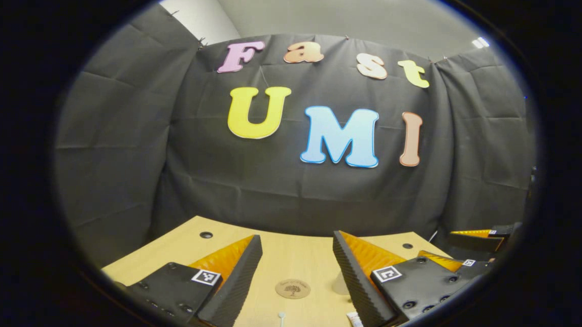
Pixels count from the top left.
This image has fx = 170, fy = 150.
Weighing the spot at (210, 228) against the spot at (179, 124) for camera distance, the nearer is the spot at (210, 228).
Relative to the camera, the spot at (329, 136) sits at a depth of 64cm.
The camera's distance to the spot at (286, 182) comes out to 68cm.
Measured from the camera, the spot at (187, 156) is 69cm away.
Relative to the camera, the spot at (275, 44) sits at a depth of 66cm.
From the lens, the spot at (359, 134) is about 64cm away.
